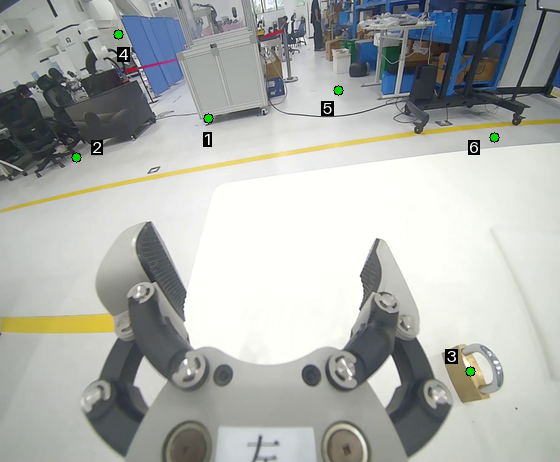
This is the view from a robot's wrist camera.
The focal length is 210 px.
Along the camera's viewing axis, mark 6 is 1.55 m out.
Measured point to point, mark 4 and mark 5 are 4.28 m apart.
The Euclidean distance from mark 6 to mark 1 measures 3.20 m.
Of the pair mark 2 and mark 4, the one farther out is mark 4.
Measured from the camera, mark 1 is 2.97 m away.
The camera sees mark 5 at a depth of 2.95 m.
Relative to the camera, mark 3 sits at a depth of 0.16 m.
